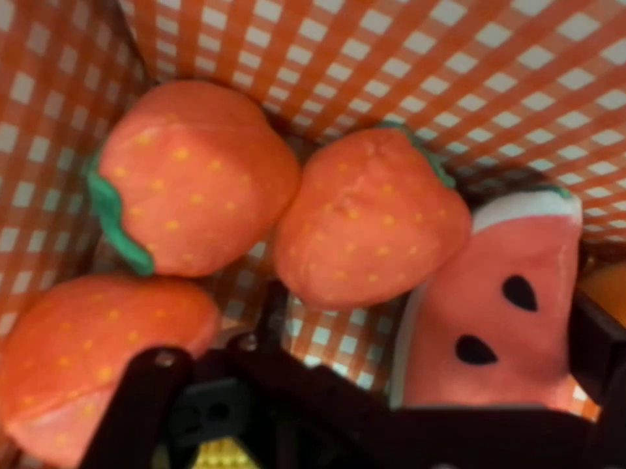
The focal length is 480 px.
distance from camera to point column 134, row 193: 124mm.
the red-and-white checked basket at column 556, row 98 z-depth: 109mm.
spatial distance point column 531, row 435 to the red plush watermelon slice at column 485, row 305: 52mm.
depth at point column 496, row 358: 131mm.
